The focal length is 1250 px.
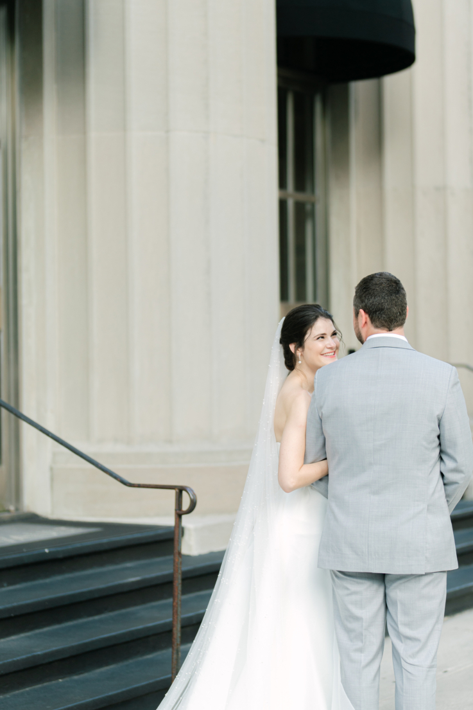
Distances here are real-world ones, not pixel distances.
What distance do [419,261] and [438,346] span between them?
0.85m

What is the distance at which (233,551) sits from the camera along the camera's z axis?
512cm

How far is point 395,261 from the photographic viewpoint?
12.3 metres

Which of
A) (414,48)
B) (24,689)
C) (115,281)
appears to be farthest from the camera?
(414,48)

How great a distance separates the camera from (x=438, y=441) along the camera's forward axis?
15.3 ft

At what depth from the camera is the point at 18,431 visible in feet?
29.3

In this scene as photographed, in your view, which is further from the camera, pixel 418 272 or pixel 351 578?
pixel 418 272

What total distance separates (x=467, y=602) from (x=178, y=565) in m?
3.76

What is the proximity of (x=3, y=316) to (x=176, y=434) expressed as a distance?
58.8 inches

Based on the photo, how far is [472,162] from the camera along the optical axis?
12.3 meters

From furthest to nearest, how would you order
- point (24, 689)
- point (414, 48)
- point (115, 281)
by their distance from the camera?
point (414, 48), point (115, 281), point (24, 689)

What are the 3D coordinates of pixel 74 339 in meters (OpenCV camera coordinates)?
(-1.15, -0.11, 8.94)

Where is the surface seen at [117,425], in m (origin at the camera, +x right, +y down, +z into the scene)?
(-0.84, 0.49, 8.84)

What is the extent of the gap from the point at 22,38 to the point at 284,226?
3754mm

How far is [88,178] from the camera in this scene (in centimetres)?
885

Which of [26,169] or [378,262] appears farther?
[378,262]

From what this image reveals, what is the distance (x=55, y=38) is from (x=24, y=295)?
1.83m

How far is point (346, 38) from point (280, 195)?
76.3 inches

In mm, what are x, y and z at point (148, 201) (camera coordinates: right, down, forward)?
(-619, -1080, 8814)

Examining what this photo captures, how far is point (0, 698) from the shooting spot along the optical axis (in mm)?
5828

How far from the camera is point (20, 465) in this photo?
8950mm

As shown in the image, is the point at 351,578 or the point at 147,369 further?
the point at 147,369

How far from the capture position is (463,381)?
40.6 feet
